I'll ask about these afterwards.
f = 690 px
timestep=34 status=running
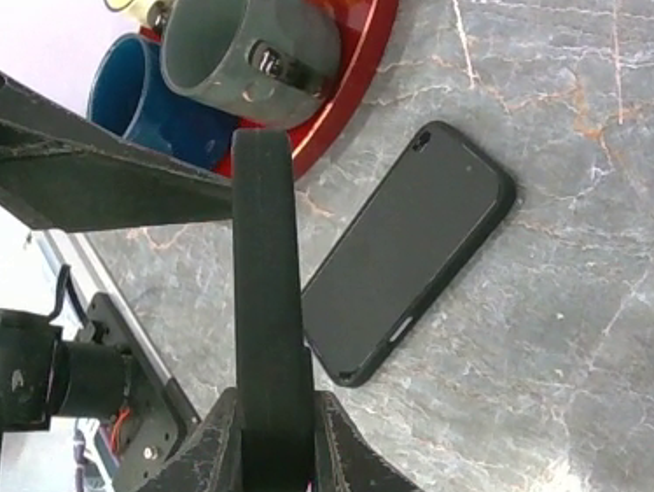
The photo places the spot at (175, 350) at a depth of 21.1 in.
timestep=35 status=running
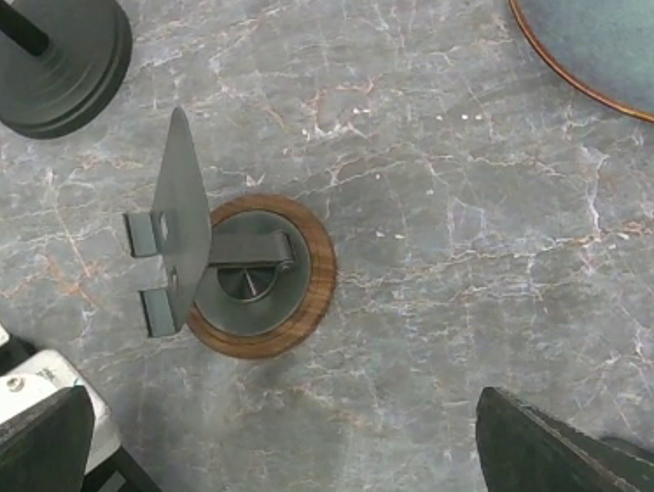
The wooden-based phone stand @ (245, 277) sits 14.6 in from the camera.
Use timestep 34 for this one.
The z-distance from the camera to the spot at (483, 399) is 13.4 in.
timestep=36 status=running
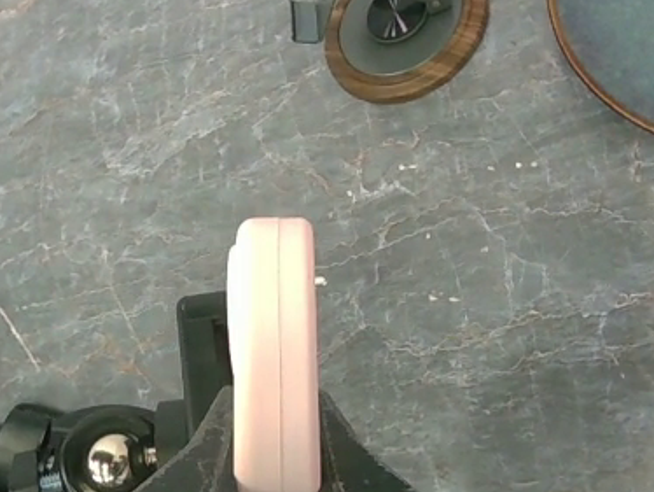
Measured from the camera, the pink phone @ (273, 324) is 4.0 in away.
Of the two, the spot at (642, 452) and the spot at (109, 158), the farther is the spot at (109, 158).
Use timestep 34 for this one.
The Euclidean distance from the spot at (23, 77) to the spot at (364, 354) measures 20.3 in.
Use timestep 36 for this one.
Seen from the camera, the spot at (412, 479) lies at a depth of 12.5 in.
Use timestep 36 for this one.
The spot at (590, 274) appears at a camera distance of 12.4 in.
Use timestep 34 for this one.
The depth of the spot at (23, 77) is 27.6 in.
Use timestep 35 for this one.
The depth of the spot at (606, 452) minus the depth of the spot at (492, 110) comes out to -10.6 in.
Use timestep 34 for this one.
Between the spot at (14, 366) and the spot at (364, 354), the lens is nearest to the spot at (364, 354).
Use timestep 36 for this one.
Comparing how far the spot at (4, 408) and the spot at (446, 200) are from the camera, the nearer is the spot at (446, 200).
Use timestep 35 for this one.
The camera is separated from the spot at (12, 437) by 4.2 in.
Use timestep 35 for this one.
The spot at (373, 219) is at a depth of 14.7 in.
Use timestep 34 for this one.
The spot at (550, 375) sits 12.6 in from the camera.
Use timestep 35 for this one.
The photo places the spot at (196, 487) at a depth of 14.1 in.
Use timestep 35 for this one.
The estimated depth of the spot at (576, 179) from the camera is 13.8 in.
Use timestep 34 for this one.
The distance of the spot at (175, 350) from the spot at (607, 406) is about 13.4 in.
